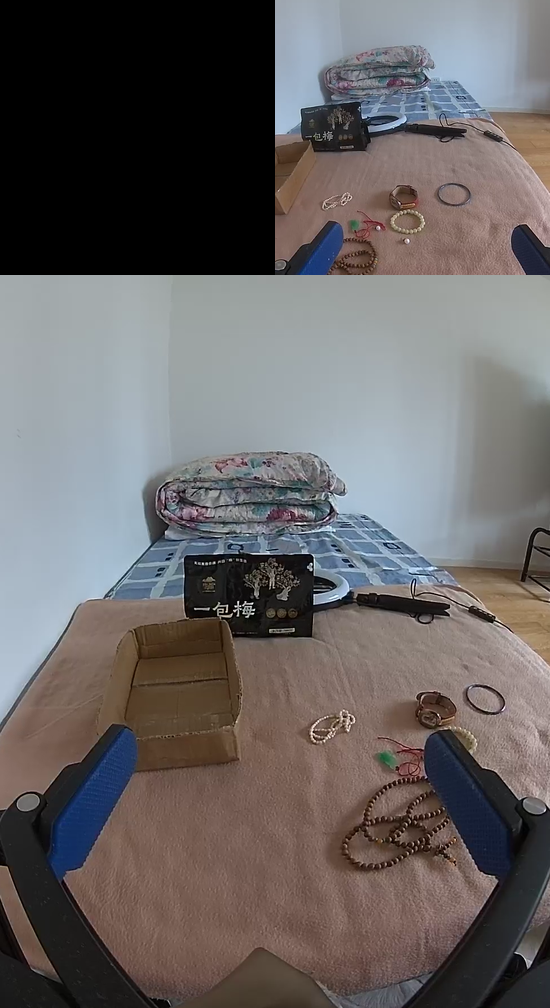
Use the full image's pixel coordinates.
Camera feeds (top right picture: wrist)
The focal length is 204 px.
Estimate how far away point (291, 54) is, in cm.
81.8
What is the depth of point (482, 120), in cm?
77.9
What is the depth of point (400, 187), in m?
0.424
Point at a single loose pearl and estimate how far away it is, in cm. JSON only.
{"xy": [406, 241], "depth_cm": 32.2}
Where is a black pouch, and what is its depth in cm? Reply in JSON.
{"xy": [332, 131], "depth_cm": 59.2}
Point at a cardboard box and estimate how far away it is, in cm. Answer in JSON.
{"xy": [275, 178], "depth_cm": 48.1}
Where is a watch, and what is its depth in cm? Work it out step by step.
Pixel: (403, 197)
Edge pixels: (388, 198), (418, 196)
Size in the image = √((418 − 388)² + (198 − 196)²) = 30 px
True size ≈ 6.3 cm
Distance = focal length × true size ÷ size in the image = 204 × 6.3 ÷ 30 = 42.8 cm
